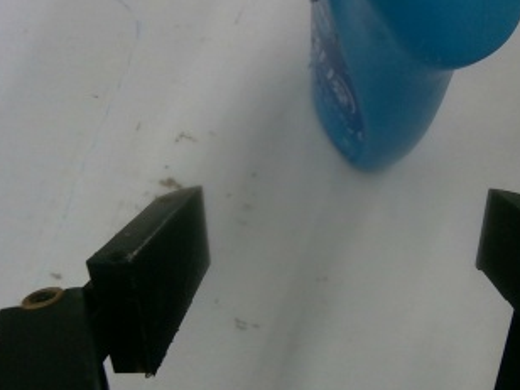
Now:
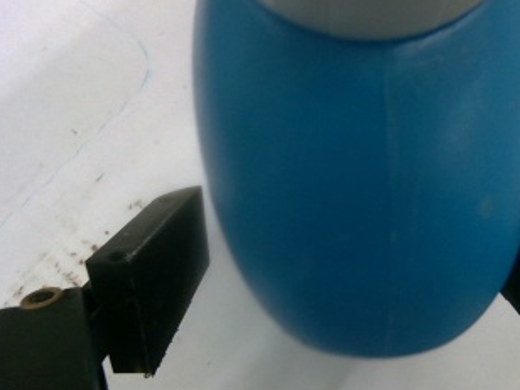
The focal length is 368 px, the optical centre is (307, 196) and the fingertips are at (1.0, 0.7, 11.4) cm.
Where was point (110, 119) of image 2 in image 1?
[123, 74]
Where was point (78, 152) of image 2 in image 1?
[108, 112]
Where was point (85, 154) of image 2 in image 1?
[115, 111]
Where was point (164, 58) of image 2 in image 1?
[147, 6]
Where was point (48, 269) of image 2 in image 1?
[130, 212]
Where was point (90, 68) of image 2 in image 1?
[80, 36]
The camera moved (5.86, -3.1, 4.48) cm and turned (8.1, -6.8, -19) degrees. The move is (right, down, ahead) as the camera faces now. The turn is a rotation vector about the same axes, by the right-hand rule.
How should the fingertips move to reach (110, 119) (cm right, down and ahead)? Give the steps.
Same point in image 1: (123, 74)
Lens distortion: small
With the camera's turn undone = (123, 74) rotated by (-8.1, 6.8, 19) degrees = (217, 91)
Disparity in x = 217 - 110 = 107 px
Pixels from centre = 217 - 307 = -90 px
Depth = (focal length * move right - pixels from centre * move ahead) / disparity = (368 * 5.86 - (-90) * 4.48) / 107 = (2156.48 - (-403.2)) / 107 = 2559.68 / 107 = 23.9 cm
Right of the camera = (x - centre x) * depth / focal length = (110 - 307) * 23.9 / 368 = -12.8 cm
Down from the camera = (y - centre y) * depth / focal length = (119 - 196) * 23.9 / 368 = -5.0 cm
From the fingertips = (right, down, depth) - fingertips = (-12.8, -5.0, 23.9) - (1.0, 0.7, 11.4) = (-13.8, -5.7, 12.5) cm
Would the fingertips close on that exact spot? no
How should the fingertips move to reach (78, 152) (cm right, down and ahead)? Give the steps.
Same point in image 1: (108, 112)
Lens distortion: small
With the camera's turn undone = (108, 112) rotated by (-8.1, 6.8, 19) degrees = (192, 119)
Disparity in x = 192 - 78 = 114 px
Pixels from centre = 192 - 307 = -115 px
Depth = (focal length * move right - pixels from centre * move ahead) / disparity = (368 * 5.86 - (-115) * 4.48) / 114 = (2156.48 - (-515.2)) / 114 = 2671.68 / 114 = 23.4 cm
Right of the camera: about -14.7 cm
Down from the camera: about -2.8 cm
From the fingertips = (right, down, depth) - fingertips = (-14.7, -2.8, 23.4) - (1.0, 0.7, 11.4) = (-15.7, -3.5, 12.0) cm
Would the fingertips close on that exact spot? no
